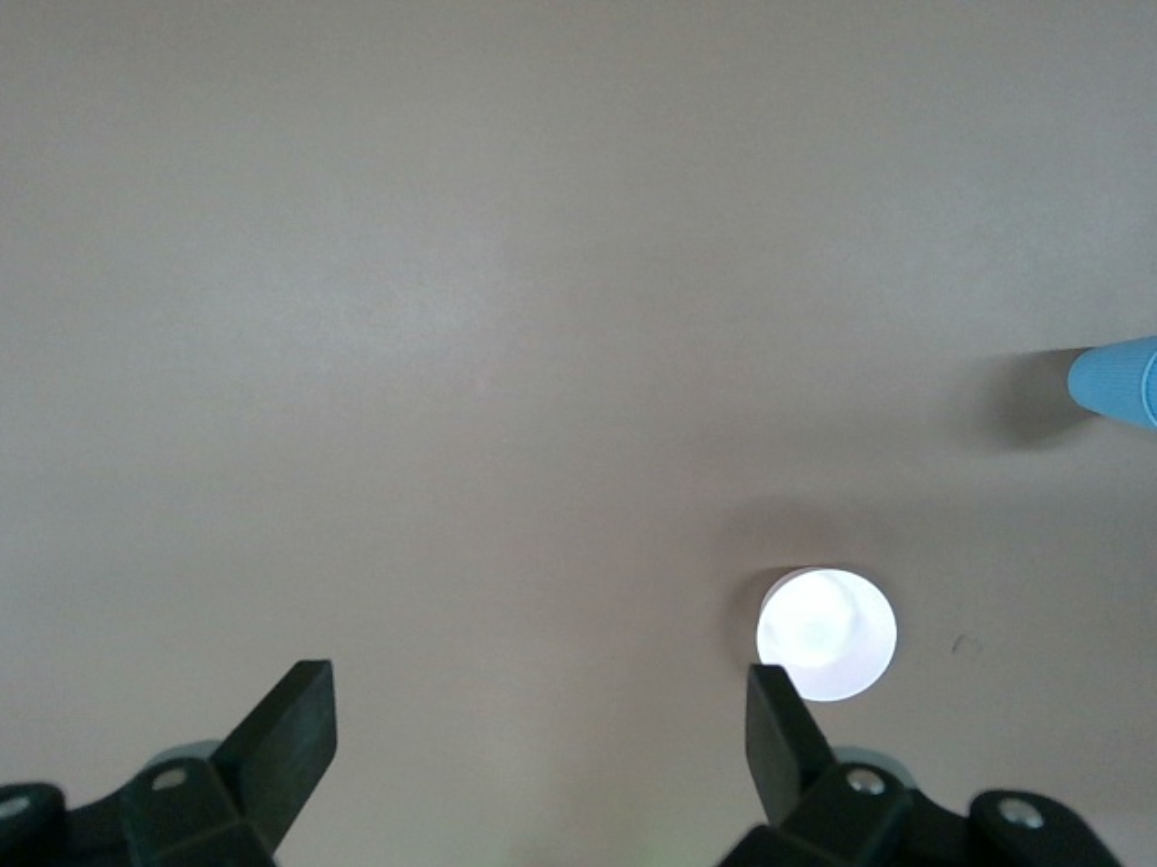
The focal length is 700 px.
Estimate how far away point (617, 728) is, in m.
0.661
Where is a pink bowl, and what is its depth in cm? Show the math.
Location: (827, 634)
Endpoints: (774, 584), (879, 676)
Span in pixels = √((879 - 774)² + (676 - 584)²) = 140 px
True span ≈ 12.6 cm
Distance from the camera = focal length · true span / span in pixels = 700 · 12.6 / 140 = 63.0 cm
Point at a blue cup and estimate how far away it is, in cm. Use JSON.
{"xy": [1121, 385], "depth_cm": 52.4}
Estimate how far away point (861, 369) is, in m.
0.607
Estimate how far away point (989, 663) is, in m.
0.636
